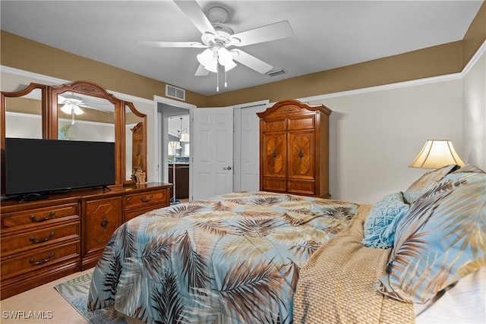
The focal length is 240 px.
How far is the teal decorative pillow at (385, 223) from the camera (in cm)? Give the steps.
Edge pixels: (399, 191), (375, 248)
Actual size ≈ 32.7 cm
Size in the image = sqrt((399 - 375)^2 + (248 - 191)^2) = 62 px
Distance = focal length * actual size / size in the image = 240 * 32.7 / 62 = 126.6 cm
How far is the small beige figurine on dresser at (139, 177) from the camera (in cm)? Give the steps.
Edge pixels: (139, 168), (139, 184)
Actual size ≈ 25.3 cm
Size in the image = 184 - 168 = 16 px
Distance = focal length * actual size / size in the image = 240 * 25.3 / 16 = 379.5 cm
